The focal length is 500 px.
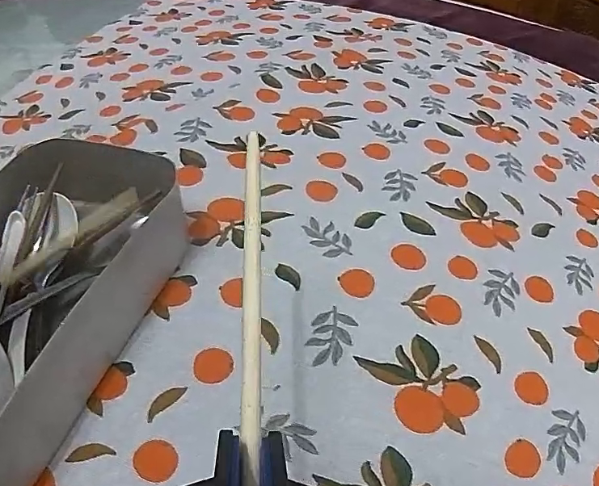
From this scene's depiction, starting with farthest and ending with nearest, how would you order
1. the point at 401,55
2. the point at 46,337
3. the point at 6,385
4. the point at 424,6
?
the point at 424,6 > the point at 401,55 > the point at 46,337 > the point at 6,385

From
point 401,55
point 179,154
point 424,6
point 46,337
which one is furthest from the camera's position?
point 424,6

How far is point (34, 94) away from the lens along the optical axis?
18.22 inches

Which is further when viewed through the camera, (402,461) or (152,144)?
(152,144)

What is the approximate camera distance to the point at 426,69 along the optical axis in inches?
19.75

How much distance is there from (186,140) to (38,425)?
25.5cm

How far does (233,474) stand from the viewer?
0.10 metres

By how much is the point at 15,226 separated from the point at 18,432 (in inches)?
5.80

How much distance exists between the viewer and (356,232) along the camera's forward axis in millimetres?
317

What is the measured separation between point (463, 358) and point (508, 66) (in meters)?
0.43

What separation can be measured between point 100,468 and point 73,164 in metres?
0.19

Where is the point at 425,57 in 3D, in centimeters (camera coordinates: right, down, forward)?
(14.4, -21.3, 52.8)

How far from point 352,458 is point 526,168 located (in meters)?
0.29

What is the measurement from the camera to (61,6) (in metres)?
0.70

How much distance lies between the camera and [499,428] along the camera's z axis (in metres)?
0.23

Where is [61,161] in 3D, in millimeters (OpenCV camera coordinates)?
(-153, -58, 298)

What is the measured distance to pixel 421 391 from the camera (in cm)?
23.8

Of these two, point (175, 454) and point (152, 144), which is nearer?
point (175, 454)

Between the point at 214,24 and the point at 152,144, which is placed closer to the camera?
the point at 152,144

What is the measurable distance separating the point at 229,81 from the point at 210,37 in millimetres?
127

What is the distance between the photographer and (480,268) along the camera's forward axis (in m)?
0.30

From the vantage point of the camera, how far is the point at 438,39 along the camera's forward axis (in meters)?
0.57

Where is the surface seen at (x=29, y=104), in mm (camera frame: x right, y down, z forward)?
(-269, -153, 445)
